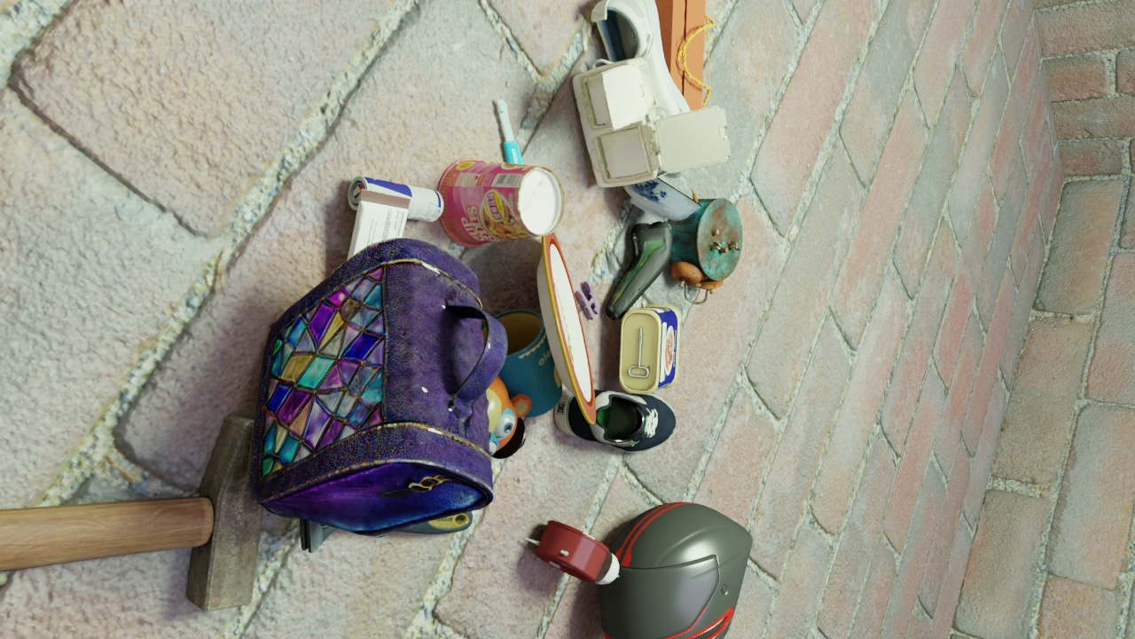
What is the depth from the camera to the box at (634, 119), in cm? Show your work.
Edges: (586, 146), (725, 111)
Real size parallel to the image plane: about 16.3 cm
Size in pixels = sqrt((725 - 586)^2 + (146 - 111)^2) = 143 px
Focal length: about 810 px
Distance from the camera = focal length * real size / size in pixels = 810 * 16.3 / 143 = 92.3 cm
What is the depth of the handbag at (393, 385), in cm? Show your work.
Edges: (377, 244), (377, 534)
Real size parallel to the image plane: about 23.9 cm
Size in pixels = 534 - 244 = 290 px
Distance from the camera = focal length * real size / size in pixels = 810 * 23.9 / 290 = 66.8 cm
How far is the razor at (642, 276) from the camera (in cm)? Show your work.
Edges: (651, 223), (619, 319)
Real size parallel to the image plane: about 13.5 cm
Size in pixels = sqrt((651 - 619)^2 + (319 - 223)^2) = 101 px
Distance from the camera = focal length * real size / size in pixels = 810 * 13.5 / 101 = 108.3 cm
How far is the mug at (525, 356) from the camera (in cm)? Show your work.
Edges: (508, 310), (540, 415)
Real size parallel to the image plane: about 12.4 cm
Size in pixels = sqrt((540 - 508)^2 + (415 - 310)^2) = 110 px
Distance from the camera = focal length * real size / size in pixels = 810 * 12.4 / 110 = 91.3 cm
